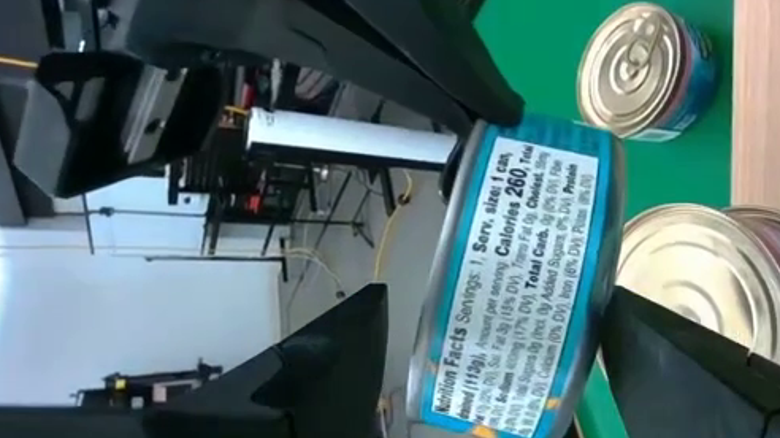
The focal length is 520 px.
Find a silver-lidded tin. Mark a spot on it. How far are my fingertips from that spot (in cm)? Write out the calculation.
Where the fingertips would meet: at (499, 304), depth: about 11.0 cm
Silver-lidded tin: at (519, 294), depth: about 8.3 cm
Ahead = object depth - fingertip depth = 8.3 - 11.0 = -2.7 cm
Right of the fingertips: about 0.1 cm
Down from the fingertips: about -0.6 cm
Straight-line distance = sqrt(ahead^2 + right^2 + down^2) = sqrt((-2.7)^2 + 0.1^2 + (-0.6)^2) = 2.8 cm
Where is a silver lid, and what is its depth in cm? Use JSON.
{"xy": [631, 61], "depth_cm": 31.6}
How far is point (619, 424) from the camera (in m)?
0.361
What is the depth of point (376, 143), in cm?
187.9
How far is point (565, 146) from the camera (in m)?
0.092
